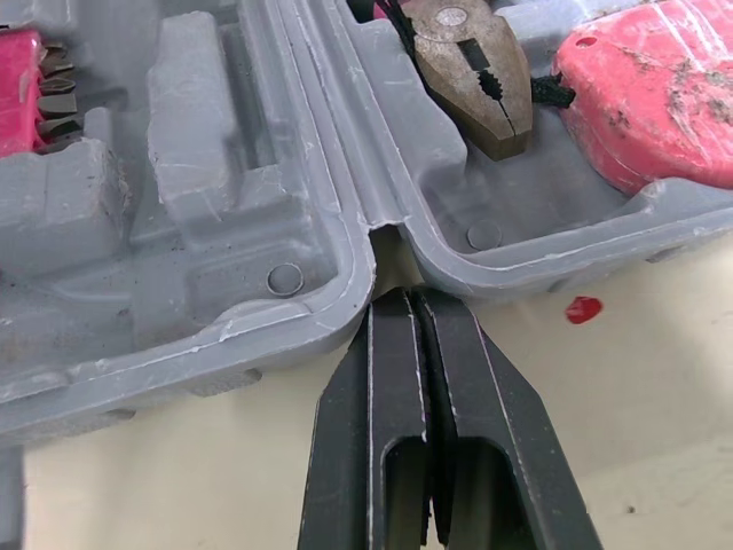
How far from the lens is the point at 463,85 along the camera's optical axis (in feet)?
0.356

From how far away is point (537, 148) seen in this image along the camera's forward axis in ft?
0.388

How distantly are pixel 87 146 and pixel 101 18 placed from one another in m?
0.066

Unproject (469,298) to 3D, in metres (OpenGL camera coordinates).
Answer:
(0.021, -0.004, -0.089)

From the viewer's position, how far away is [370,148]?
0.099 meters

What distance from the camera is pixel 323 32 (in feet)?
0.380

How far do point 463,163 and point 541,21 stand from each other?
0.058 meters

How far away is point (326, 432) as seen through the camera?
0.062 metres

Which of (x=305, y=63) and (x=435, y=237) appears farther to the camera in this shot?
(x=305, y=63)

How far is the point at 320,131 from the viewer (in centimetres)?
10.0

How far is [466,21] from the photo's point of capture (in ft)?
0.387

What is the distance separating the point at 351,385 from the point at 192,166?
0.063 m

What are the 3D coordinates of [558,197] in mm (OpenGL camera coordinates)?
(49, 20, -112)

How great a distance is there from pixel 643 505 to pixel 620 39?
11.0cm

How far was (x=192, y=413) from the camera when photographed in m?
0.097

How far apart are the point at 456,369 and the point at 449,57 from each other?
83 millimetres

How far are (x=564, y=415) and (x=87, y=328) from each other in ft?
0.348

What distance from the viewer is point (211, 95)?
0.360 feet

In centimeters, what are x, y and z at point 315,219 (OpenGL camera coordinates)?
(-1.1, 1.3, -10.0)
